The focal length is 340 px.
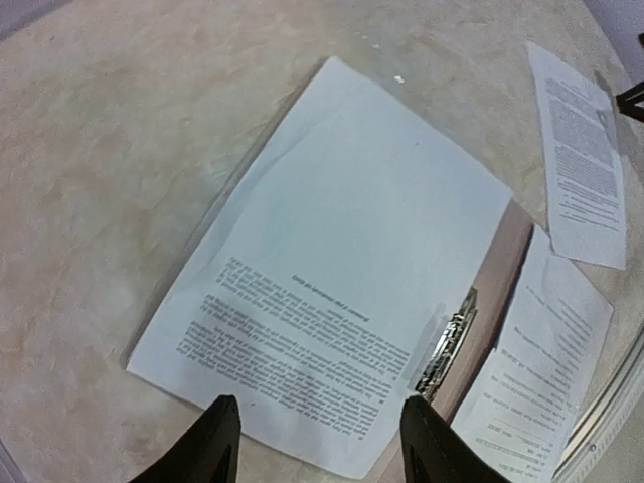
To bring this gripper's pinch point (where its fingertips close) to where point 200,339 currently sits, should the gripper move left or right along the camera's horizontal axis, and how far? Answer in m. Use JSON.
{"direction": "left", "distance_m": 0.086}

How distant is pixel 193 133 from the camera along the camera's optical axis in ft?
0.806

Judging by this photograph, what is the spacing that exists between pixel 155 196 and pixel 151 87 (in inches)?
3.77

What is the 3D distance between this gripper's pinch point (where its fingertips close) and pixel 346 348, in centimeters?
16.4

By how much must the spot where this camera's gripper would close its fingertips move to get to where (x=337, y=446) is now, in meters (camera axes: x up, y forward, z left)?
(-0.115, 0.148, -0.014)

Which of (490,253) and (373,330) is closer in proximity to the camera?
(373,330)

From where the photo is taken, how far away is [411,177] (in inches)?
11.12

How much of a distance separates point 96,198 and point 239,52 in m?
0.170

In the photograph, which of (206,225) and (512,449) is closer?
(206,225)

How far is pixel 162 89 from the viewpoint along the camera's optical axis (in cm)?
24.3

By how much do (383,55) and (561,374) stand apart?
15.83 inches

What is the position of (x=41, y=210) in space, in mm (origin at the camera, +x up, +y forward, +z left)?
(21, 208, 220)

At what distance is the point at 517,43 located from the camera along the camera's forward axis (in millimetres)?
357

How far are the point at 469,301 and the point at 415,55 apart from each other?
0.246 meters

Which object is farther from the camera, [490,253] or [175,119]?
[490,253]

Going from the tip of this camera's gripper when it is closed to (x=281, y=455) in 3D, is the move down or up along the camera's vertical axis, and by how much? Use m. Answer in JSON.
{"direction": "down", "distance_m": 0.119}

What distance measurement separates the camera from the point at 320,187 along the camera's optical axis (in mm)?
262

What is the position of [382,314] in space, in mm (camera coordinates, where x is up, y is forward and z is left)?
(-60, 262, -49)

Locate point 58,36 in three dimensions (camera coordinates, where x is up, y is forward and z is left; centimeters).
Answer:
(19.2, 22.2, 25.0)

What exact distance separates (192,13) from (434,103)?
24.6 centimetres

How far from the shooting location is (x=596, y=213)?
0.355 m

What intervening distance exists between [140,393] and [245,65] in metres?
0.276

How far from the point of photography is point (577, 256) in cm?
33.3

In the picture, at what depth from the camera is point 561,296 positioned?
0.318 metres

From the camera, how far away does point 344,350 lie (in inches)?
9.91
